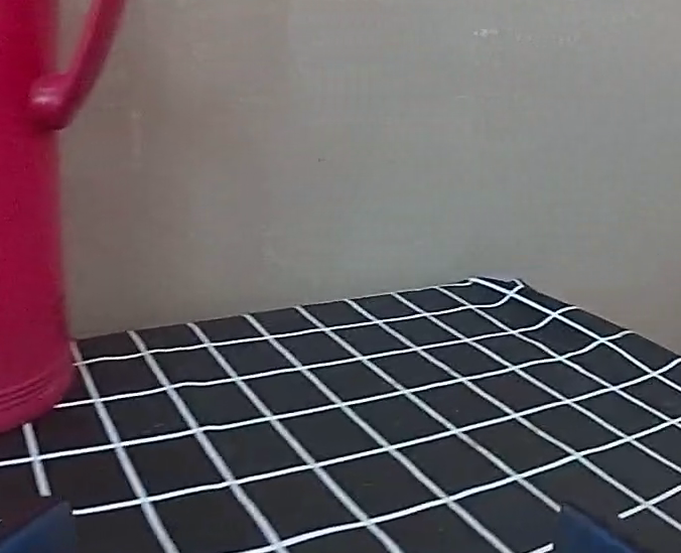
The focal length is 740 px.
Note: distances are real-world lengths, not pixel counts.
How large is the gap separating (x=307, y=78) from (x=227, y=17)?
0.233 feet

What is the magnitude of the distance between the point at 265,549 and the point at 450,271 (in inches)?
14.68

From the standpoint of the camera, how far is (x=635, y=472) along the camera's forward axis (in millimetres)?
329

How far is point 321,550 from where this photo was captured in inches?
10.56

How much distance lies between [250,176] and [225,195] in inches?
0.85

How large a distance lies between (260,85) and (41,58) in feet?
0.626

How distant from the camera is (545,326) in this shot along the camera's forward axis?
1.647 feet

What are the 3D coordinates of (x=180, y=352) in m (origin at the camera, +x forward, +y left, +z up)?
(0.433, 0.094, -0.044)

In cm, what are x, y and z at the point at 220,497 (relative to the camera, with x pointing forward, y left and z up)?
(29.8, 5.0, -9.1)

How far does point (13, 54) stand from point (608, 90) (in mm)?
527

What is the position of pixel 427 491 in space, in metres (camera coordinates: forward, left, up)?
(0.312, -0.038, -0.092)

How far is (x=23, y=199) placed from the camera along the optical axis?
0.322 metres

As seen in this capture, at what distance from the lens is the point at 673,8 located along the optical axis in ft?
2.187

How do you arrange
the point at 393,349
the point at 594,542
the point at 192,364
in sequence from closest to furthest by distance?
the point at 594,542 < the point at 192,364 < the point at 393,349

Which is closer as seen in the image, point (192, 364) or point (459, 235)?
point (192, 364)

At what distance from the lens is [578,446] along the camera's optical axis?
353 millimetres

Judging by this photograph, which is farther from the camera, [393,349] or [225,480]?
[393,349]

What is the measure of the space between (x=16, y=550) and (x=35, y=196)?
0.260 m

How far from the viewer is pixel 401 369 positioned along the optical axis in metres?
0.432

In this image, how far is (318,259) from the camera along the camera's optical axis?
541 mm

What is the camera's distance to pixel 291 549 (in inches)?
10.51

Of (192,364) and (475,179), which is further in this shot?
(475,179)

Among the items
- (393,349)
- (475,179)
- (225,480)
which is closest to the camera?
(225,480)
